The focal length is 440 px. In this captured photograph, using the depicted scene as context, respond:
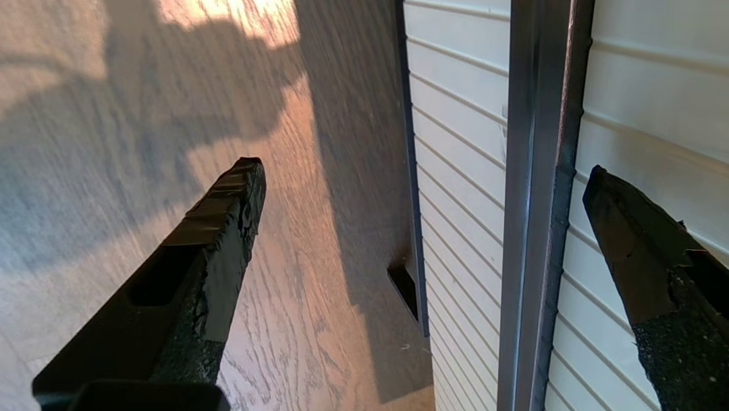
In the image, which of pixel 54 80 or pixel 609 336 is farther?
pixel 54 80

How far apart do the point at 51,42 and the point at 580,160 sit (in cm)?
34.4

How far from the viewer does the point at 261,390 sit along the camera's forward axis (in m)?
0.510

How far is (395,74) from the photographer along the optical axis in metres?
0.386

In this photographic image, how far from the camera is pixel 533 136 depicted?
14.8cm

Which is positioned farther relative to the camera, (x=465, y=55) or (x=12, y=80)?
(x=12, y=80)

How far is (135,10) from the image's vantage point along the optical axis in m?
0.310

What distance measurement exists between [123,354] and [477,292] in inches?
8.71

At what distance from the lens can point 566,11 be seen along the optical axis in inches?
4.77

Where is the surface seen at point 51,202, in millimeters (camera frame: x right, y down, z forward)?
(-246, -2, 352)

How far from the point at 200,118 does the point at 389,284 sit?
10.50 inches

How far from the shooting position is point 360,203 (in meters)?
0.436

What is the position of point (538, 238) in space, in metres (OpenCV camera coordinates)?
(0.067, 0.013, 0.163)

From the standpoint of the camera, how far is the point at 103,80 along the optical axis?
0.325m

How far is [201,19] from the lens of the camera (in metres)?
0.324

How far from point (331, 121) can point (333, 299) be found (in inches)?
7.92

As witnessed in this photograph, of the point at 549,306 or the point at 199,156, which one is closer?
the point at 549,306

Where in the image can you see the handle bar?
(541,161)
